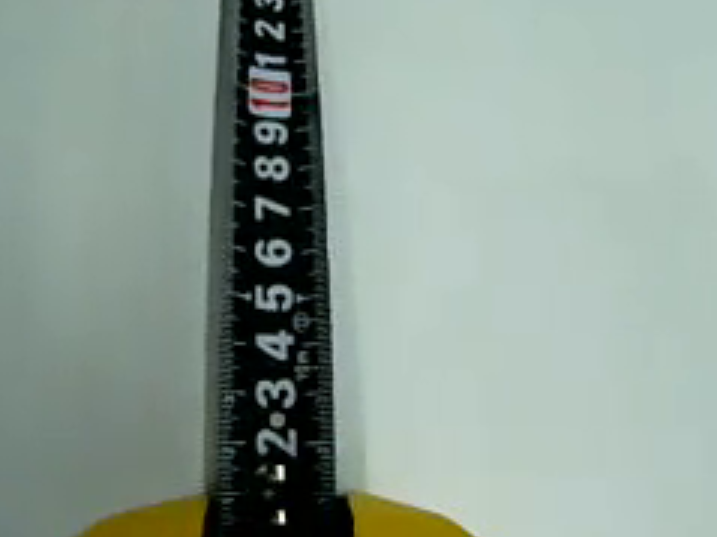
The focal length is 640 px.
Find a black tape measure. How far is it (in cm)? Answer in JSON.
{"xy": [274, 244], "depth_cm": 12.6}
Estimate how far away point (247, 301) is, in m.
0.12
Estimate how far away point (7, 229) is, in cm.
15.1
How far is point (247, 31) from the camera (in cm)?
14.6
